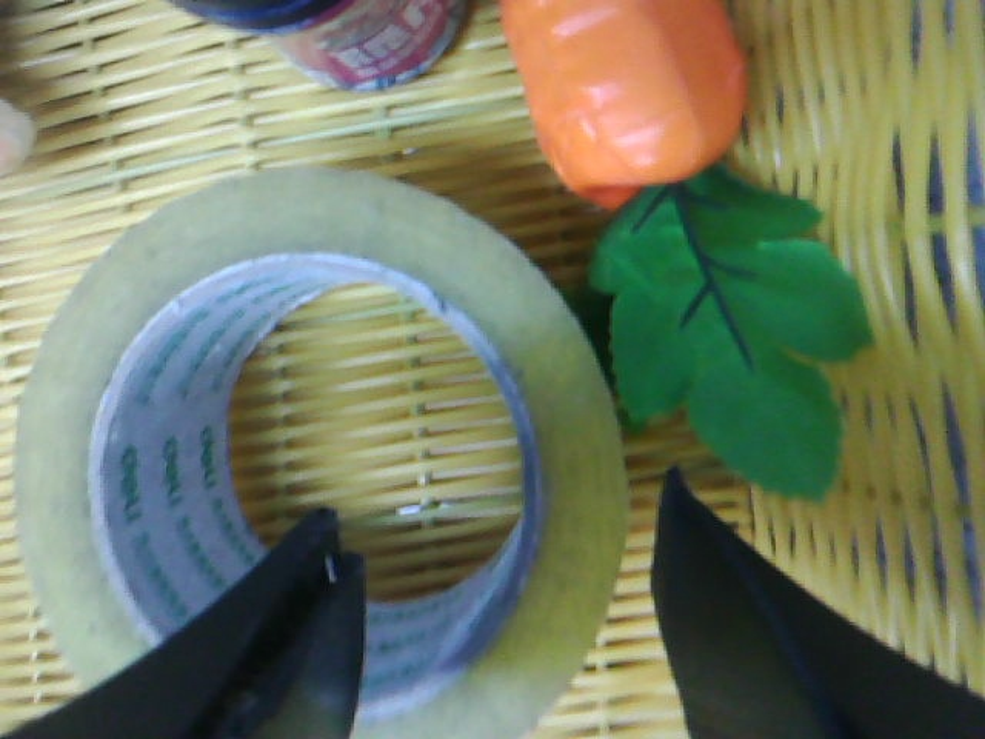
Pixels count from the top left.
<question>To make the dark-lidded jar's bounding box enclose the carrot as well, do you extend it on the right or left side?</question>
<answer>Right</answer>
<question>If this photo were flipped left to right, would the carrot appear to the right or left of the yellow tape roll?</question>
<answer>Left</answer>
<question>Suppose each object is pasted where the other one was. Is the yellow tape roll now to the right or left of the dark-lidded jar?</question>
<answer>Right</answer>
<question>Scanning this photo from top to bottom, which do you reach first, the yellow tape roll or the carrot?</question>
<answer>The carrot</answer>
